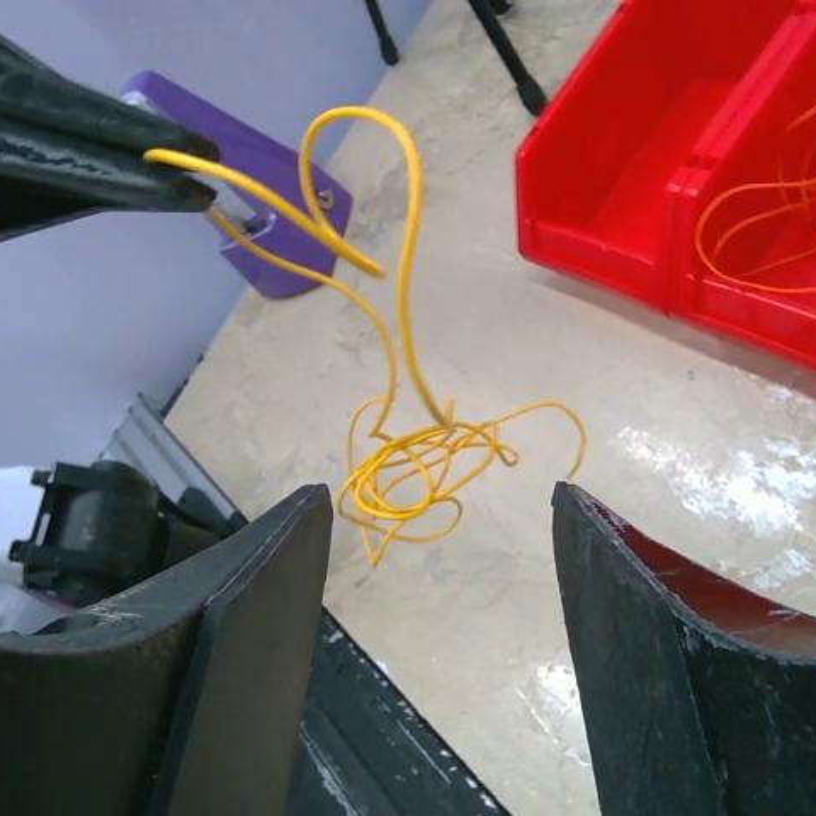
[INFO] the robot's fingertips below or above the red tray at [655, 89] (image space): below
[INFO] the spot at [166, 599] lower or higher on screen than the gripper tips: lower
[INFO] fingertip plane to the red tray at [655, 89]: 35.0 cm
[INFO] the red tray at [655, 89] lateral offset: 13.6 cm to the right
